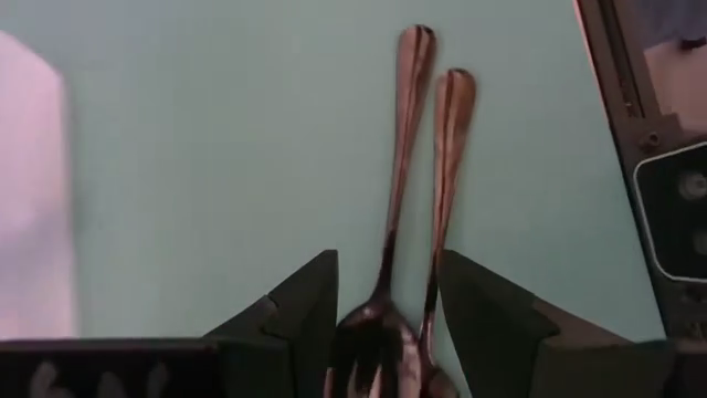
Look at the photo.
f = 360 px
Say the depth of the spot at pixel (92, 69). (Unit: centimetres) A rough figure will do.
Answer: 17 centimetres
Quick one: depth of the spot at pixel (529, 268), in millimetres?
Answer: 146 millimetres
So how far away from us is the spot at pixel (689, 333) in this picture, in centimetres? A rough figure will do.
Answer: 14 centimetres
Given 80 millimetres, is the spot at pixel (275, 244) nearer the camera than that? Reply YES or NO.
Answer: NO
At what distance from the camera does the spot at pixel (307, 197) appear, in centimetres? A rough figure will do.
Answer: 16 centimetres
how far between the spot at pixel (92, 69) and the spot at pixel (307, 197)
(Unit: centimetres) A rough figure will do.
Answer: 13 centimetres
